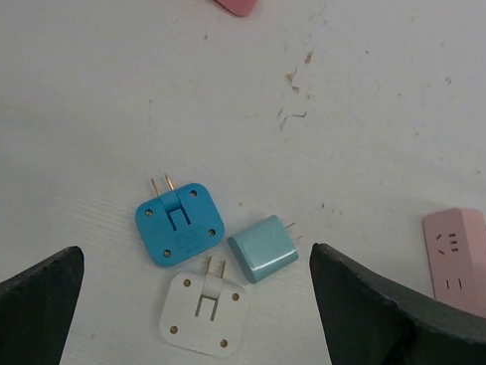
if the gripper stays where it is, does the blue plug at pixel column 180, row 225 have to go left to line up with it? (yes/no) No
To bring the blue plug at pixel column 180, row 225 to the teal plug at pixel column 262, row 248, should the robot move it toward the left or the right side of the image? Right
